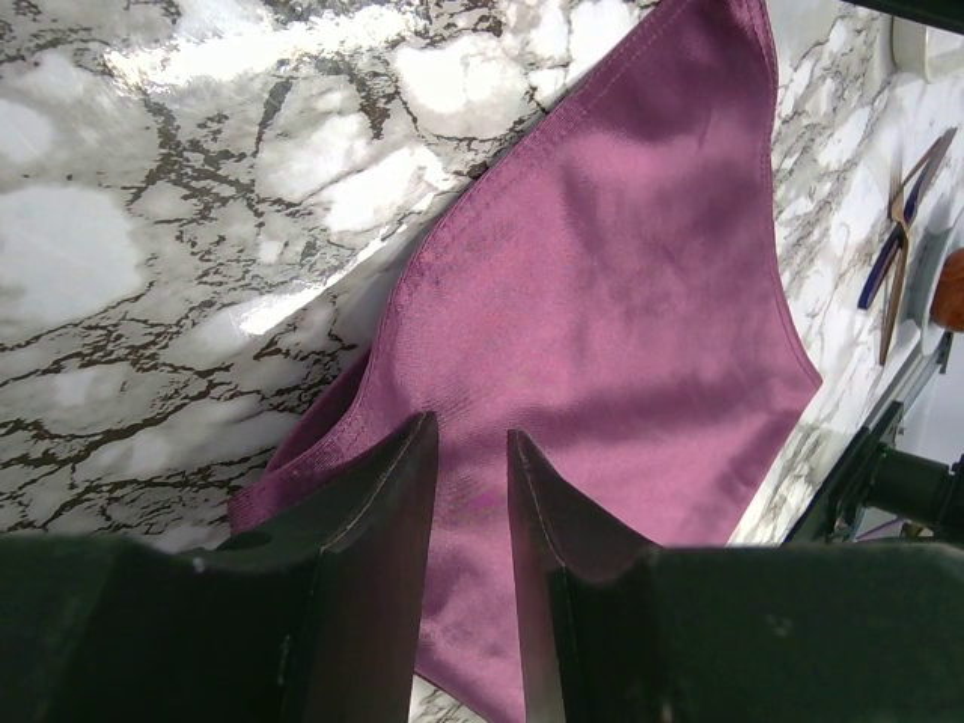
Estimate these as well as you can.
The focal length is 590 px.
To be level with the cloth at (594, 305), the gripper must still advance 2.2 in.
